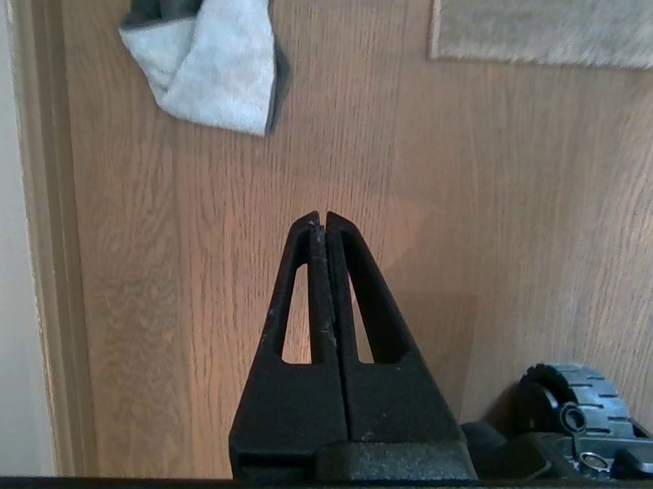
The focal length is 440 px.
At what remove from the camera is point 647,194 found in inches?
22.29

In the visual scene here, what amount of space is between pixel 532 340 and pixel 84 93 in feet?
2.064

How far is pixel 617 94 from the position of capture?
0.534 metres

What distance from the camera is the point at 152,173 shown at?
506mm

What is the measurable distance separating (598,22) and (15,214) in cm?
63.9

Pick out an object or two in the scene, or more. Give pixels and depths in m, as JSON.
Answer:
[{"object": "cloth", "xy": [213, 64], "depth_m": 0.458}]

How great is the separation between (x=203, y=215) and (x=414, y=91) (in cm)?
28.3

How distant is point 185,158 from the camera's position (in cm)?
50.6

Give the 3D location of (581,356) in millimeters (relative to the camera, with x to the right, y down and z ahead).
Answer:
(334, 149, 613)

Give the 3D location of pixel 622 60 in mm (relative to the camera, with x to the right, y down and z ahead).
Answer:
(319, -200, 515)

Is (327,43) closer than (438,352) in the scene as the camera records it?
Yes

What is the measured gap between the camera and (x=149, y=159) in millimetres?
502

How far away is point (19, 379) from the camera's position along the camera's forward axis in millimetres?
435

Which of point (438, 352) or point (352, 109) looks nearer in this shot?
point (352, 109)

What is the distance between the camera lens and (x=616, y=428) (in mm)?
489

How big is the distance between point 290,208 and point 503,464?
339 mm

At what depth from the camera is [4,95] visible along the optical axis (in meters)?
0.384
